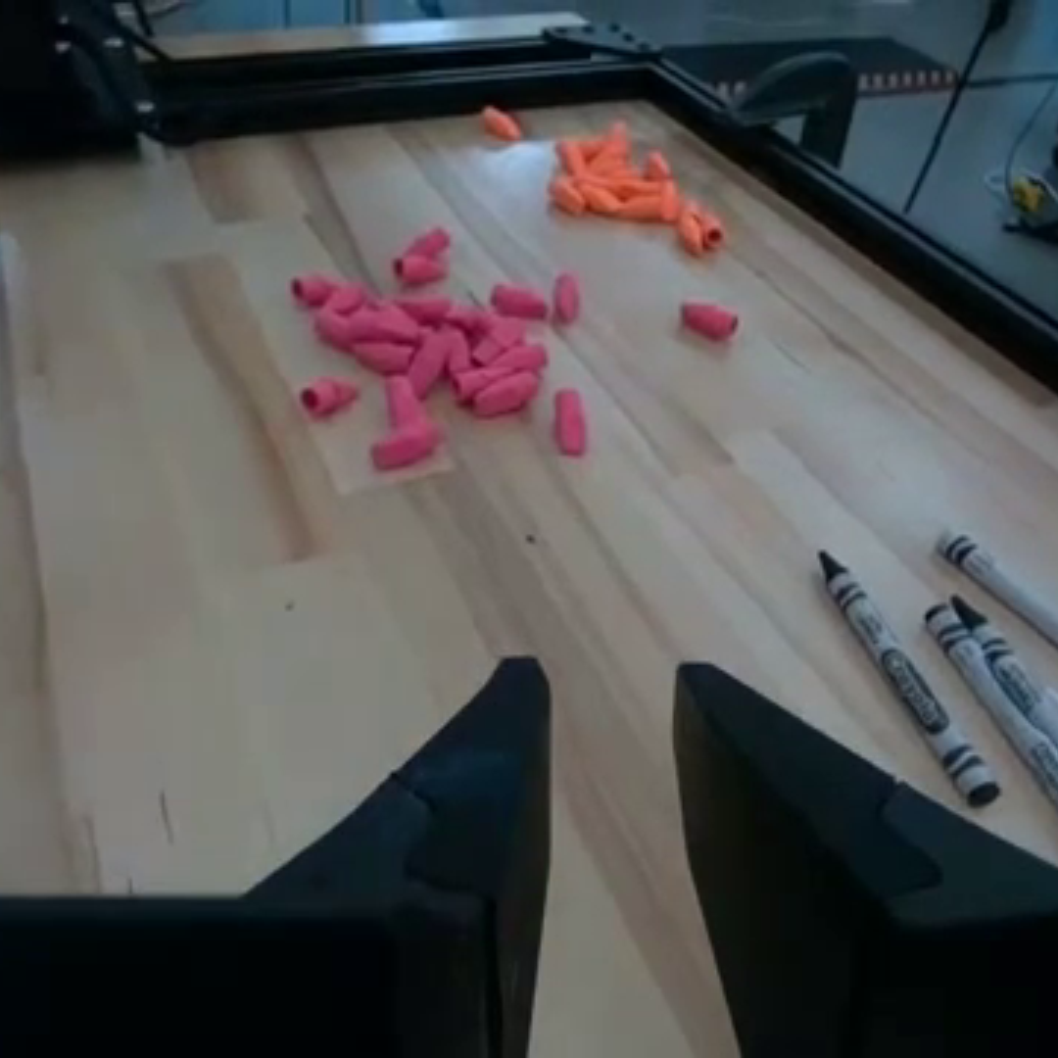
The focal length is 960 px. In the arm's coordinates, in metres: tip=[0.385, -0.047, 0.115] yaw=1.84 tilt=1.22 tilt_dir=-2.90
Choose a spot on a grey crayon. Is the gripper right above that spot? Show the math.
Grey crayon: pixel (947, 745)
Spot straight below the gripper: below the picture
Offset right in the picture ≈ 0.106 m
Offset up in the picture ≈ 0.085 m
Picture right, in the arm's axes = (cos(yaw), sin(yaw)) = (cos(1.84), sin(1.84)) = (-0.266, 0.964)
Picture up, in the arm's axes = (-sin(yaw), cos(yaw)) = (-0.964, -0.266)
Move = offset right · picture right + offset up · picture up = 0.106 · (-0.266, 0.964) + 0.085 · (-0.964, -0.266) = (-0.110, 0.080) m
Target = tip + move = (0.385, -0.047) + (-0.110, 0.080) = (0.275, 0.033) m
Distance to move = √((-0.110)² + 0.080²) = 0.136 m
Lined up (within 0.02 m)? 0.136 ≥ 0.02, so no
